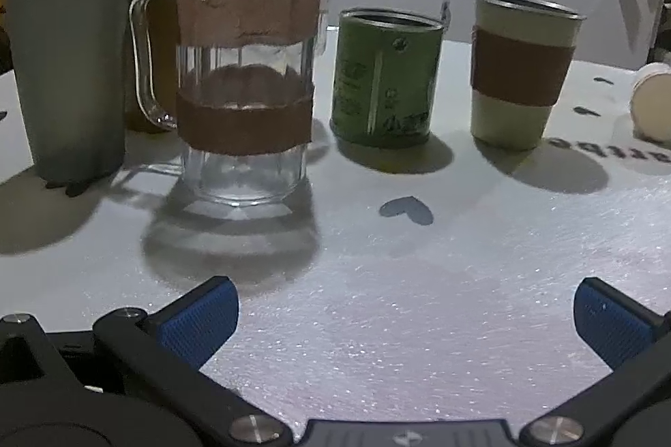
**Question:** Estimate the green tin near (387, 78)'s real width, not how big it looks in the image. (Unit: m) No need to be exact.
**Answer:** 0.07 metres

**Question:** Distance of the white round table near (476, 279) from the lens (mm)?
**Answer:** 223 millimetres

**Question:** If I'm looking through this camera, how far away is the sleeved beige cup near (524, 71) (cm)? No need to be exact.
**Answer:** 34 centimetres

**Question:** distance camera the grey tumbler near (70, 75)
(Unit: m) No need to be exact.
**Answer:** 0.22 metres

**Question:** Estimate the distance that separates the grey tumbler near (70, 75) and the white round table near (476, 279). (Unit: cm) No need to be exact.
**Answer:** 23 centimetres

